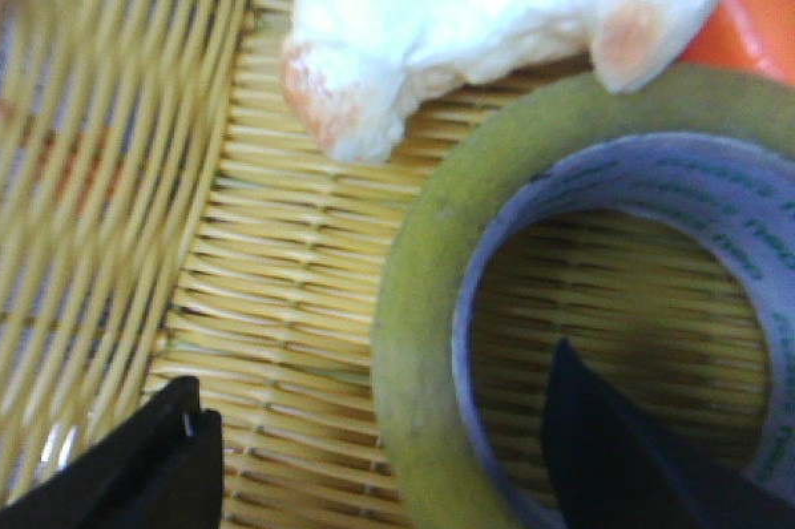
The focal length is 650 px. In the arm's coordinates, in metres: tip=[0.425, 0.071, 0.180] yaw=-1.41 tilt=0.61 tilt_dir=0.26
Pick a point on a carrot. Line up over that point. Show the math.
Carrot: pixel (749, 35)
Spot straight below the gripper: (382, 419)
Gap right in the picture ~ 0.080 m
Gap up in the picture ~ 0.078 m
Picture right, in the arm's axes = (cos(yaw), sin(yaw)) = (cos(-1.41), sin(-1.41)) = (0.160, -0.987)
Picture up, in the arm's axes = (-sin(yaw), cos(yaw)) = (0.987, 0.160)
Move = gap right * picture right + gap up * picture up = 0.080 * (0.160, -0.987) + 0.078 * (0.987, 0.160) = (0.090, -0.066) m
New position = tip + move = (0.425, 0.071) + (0.090, -0.066) = (0.515, 0.005) m
Length of the move = sqrt(0.090**2 + (-0.066)**2) = 0.112 m
Lined up to begin with (within 0.02 m)? 0.112 >= 0.02, so no
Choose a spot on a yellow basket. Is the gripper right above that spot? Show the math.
Yellow basket: pixel (149, 227)
Spot straight below the gripper: (382, 419)
Gap right in the picture ~ -0.062 m
Gap up in the picture ~ 0.049 m
Picture right, in the arm's axes = (cos(yaw), sin(yaw)) = (cos(-1.41), sin(-1.41)) = (0.160, -0.987)
Picture up, in the arm's axes = (-sin(yaw), cos(yaw)) = (0.987, 0.160)
Move = gap right * picture right + gap up * picture up = -0.062 * (0.160, -0.987) + 0.049 * (0.987, 0.160) = (0.038, 0.069) m
New position = tip + move = (0.425, 0.071) + (0.038, 0.069) = (0.463, 0.140) m
Length of the move = sqrt(0.038**2 + 0.069**2) = 0.079 m
Lined up (within 0.02 m)? 0.079 >= 0.02, so no
